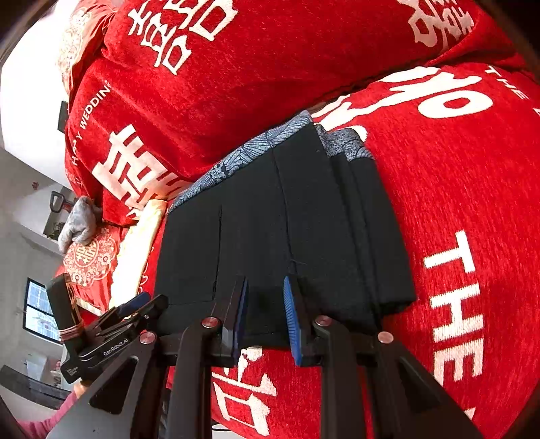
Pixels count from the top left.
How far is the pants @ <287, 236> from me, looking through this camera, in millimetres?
About 143 millimetres.
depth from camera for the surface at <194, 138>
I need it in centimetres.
About 41.4 centimetres.
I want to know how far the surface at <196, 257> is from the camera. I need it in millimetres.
About 200 millimetres.
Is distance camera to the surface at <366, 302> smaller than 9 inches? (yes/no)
Yes.
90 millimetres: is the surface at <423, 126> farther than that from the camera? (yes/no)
Yes.
